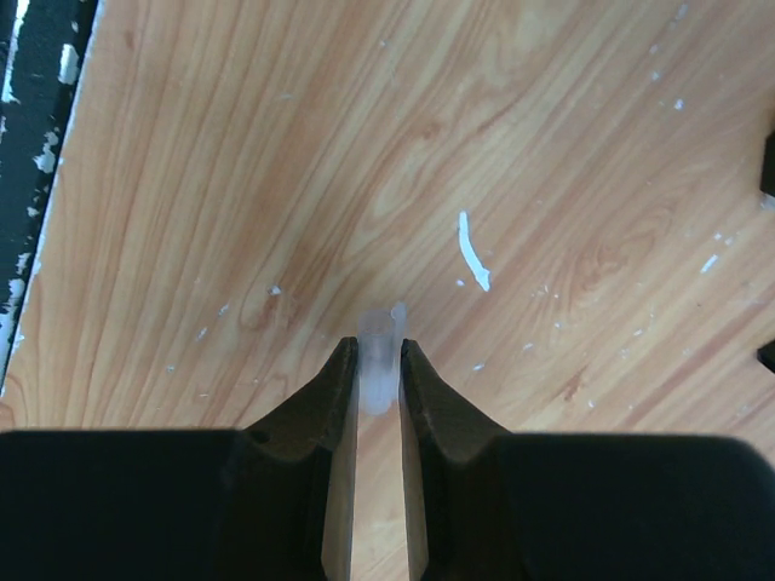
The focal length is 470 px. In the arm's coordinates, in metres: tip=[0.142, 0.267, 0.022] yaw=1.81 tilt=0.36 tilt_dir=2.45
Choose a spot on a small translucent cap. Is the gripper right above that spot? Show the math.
Small translucent cap: pixel (380, 327)
Going straight down, the gripper lands at: (363, 349)
Offset right in the picture ≈ 0.007 m
Offset up in the picture ≈ 0.006 m
Picture right, in the arm's axes = (cos(yaw), sin(yaw)) = (cos(1.81), sin(1.81)) = (-0.237, 0.972)
Picture up, in the arm's axes = (-sin(yaw), cos(yaw)) = (-0.972, -0.237)
Move = offset right × picture right + offset up × picture up = 0.007 × (-0.237, 0.972) + 0.006 × (-0.972, -0.237) = (-0.007, 0.005) m
New position = tip + move = (0.142, 0.267) + (-0.007, 0.005) = (0.135, 0.272) m
Distance to move = √((-0.007)² + 0.005²) = 0.009 m
Lined up (within 0.02 m)? 0.009 < 0.02, so yes
